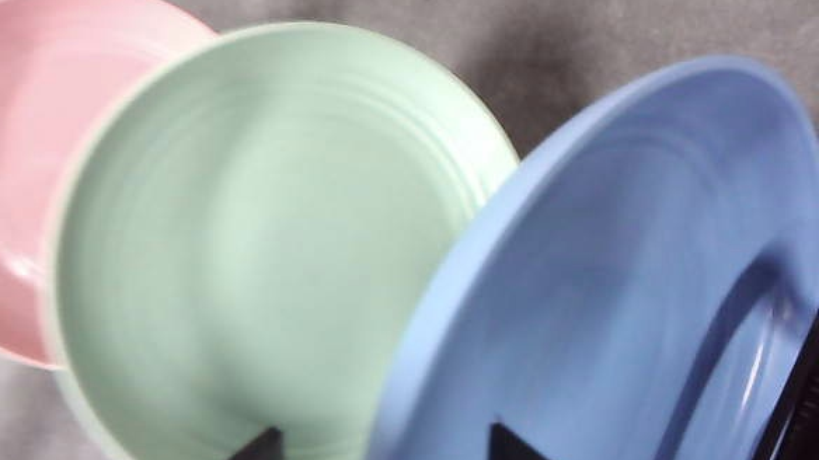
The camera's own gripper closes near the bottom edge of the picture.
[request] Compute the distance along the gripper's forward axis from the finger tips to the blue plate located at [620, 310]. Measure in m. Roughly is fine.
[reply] 0.07
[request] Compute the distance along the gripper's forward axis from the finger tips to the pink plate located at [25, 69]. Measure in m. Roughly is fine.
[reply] 0.23
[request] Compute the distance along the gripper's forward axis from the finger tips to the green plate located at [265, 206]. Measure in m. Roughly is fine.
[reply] 0.16
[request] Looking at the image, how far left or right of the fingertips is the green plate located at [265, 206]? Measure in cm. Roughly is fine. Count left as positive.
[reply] 5
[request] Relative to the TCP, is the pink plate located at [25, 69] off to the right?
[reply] no
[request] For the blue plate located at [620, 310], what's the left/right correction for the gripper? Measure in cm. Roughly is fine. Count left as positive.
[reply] -7
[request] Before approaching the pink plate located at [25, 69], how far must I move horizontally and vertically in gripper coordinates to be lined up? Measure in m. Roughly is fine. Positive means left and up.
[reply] (0.18, 0.06)
